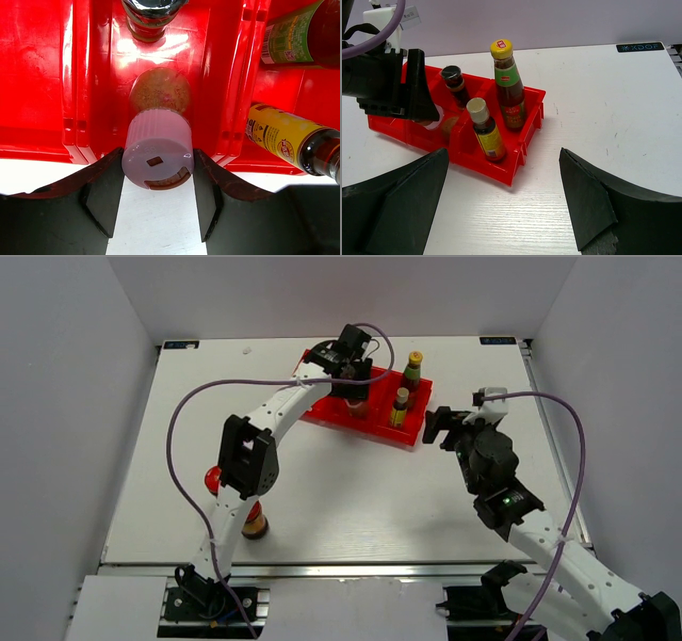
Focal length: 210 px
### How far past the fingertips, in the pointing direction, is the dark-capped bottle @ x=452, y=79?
25.5 cm

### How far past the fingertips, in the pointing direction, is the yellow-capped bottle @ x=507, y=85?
18.9 cm

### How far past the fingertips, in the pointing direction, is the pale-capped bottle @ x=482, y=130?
12.3 cm

